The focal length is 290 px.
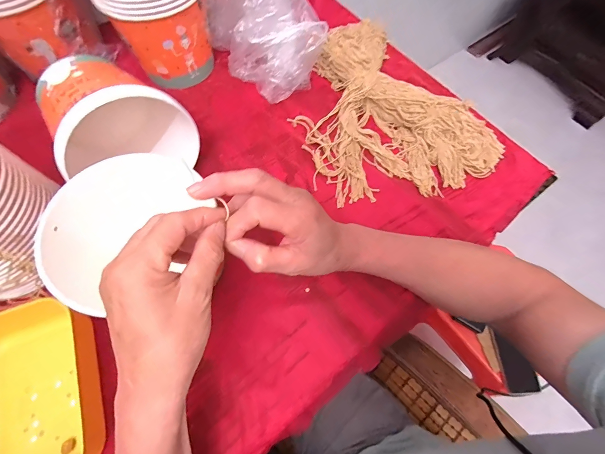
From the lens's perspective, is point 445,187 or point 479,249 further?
point 445,187

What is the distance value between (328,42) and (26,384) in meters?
0.690

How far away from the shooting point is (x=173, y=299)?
0.686 feet

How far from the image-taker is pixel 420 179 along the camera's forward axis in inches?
18.33

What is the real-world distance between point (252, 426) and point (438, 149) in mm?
479

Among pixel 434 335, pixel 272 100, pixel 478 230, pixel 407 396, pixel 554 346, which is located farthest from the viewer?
pixel 434 335

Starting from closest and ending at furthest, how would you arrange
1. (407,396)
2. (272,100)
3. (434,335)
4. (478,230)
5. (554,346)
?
(554,346) → (478,230) → (272,100) → (407,396) → (434,335)

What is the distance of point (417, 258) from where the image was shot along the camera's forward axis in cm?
34.3

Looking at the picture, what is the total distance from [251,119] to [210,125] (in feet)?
0.236

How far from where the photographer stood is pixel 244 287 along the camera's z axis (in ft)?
1.294

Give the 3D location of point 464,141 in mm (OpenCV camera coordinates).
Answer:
(266, -141, 475)

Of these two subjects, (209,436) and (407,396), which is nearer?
(209,436)

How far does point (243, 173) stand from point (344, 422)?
502 millimetres

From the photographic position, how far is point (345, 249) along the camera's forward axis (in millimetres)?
312

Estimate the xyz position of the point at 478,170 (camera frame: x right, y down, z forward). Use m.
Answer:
(0.287, -0.092, 0.472)

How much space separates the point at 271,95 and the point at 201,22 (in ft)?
0.516

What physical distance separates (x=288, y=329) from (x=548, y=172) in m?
0.503

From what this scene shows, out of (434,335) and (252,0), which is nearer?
(252,0)

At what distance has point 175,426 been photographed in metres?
0.213

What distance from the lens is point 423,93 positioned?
0.506 m

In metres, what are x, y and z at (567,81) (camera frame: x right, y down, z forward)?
(1.395, -0.769, 1.529)

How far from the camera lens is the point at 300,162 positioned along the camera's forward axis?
479mm

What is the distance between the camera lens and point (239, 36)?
1.534 feet
